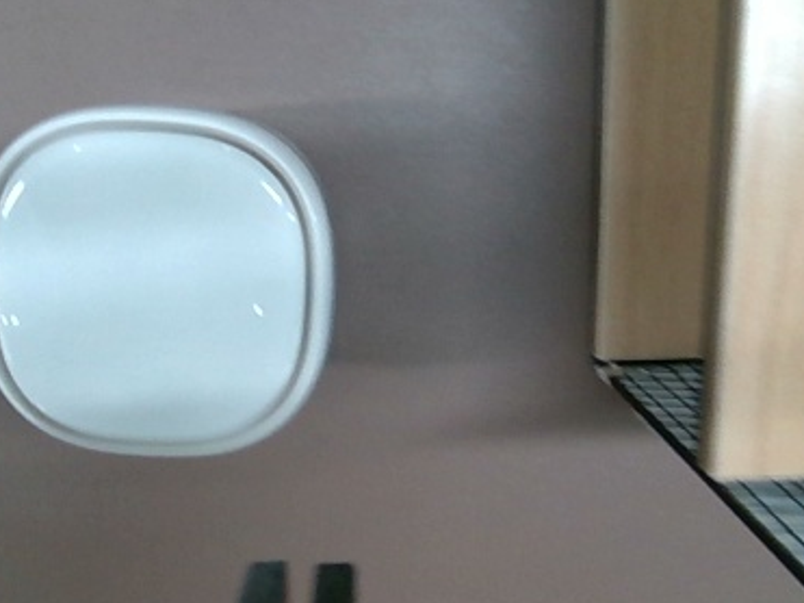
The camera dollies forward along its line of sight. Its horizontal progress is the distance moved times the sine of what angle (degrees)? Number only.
13
